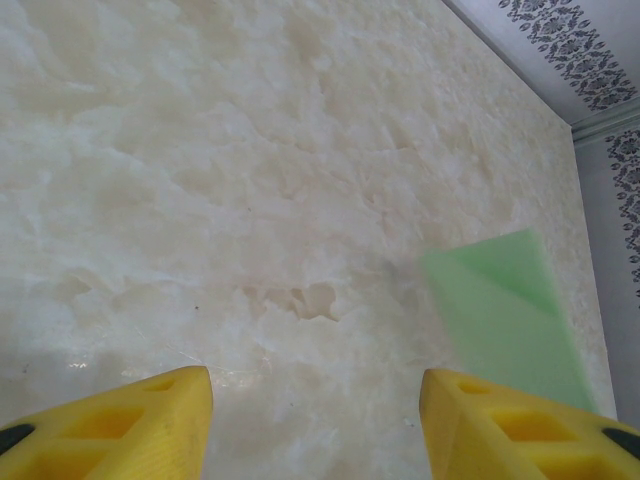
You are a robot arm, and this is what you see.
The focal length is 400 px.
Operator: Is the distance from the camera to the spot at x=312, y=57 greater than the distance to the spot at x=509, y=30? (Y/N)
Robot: N.
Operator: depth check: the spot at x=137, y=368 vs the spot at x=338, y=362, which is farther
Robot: spot at x=338, y=362
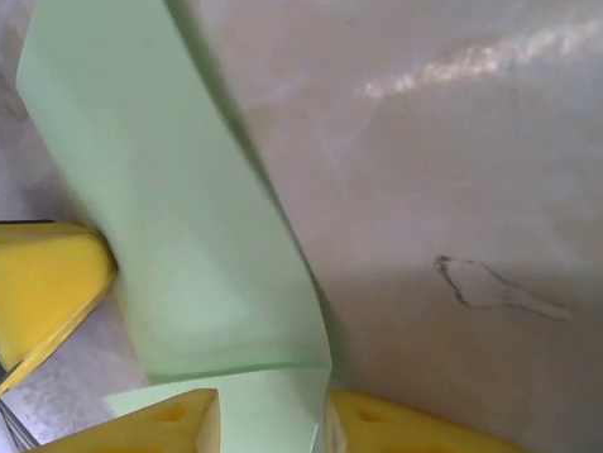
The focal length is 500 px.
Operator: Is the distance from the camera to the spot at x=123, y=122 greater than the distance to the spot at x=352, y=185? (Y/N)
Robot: Y.
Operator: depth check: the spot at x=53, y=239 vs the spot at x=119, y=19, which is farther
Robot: spot at x=53, y=239
